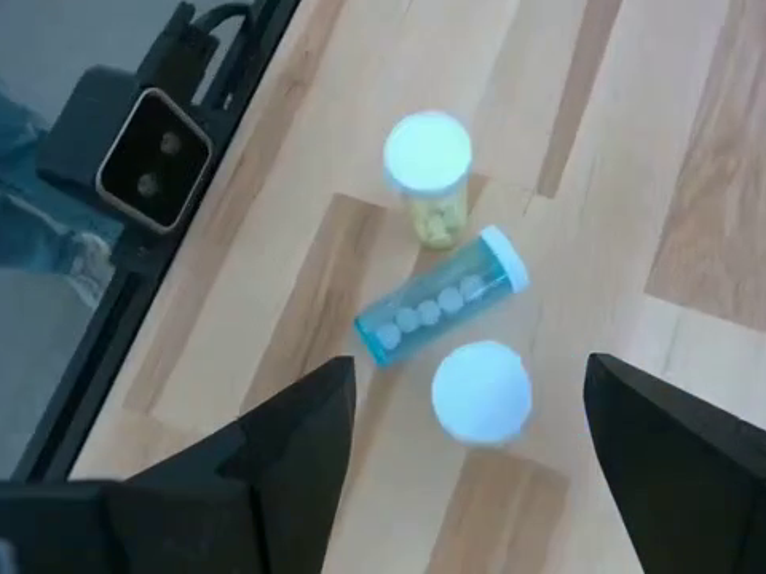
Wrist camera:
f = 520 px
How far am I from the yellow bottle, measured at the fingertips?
7 cm.

